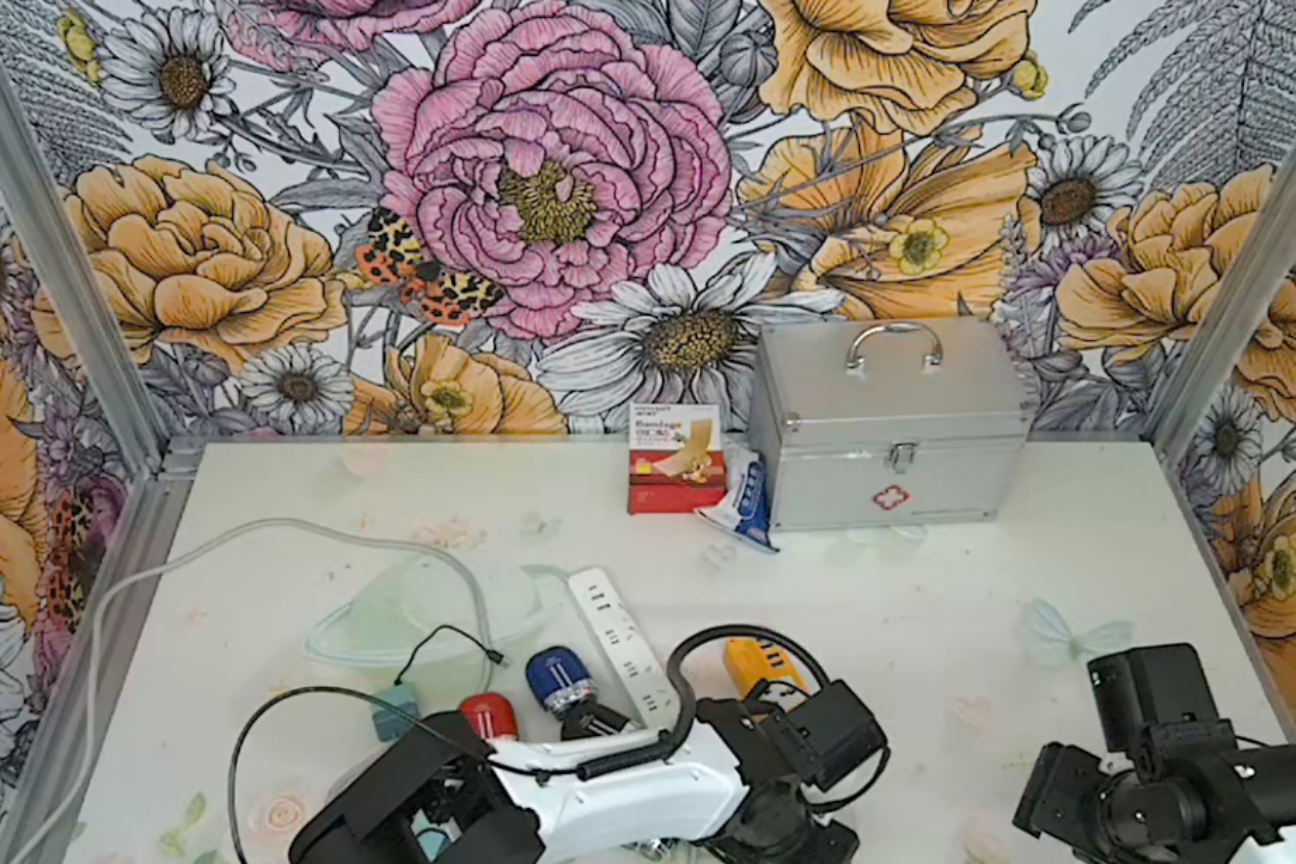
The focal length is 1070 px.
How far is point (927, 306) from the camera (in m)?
1.134
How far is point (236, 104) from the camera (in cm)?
96.4
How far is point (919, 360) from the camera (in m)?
1.093
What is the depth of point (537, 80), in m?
0.948
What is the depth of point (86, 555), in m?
1.150
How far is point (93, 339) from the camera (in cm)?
112.4
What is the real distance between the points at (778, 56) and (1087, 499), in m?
0.596
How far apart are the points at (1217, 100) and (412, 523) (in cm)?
87.6
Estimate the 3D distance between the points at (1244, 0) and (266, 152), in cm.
86.7
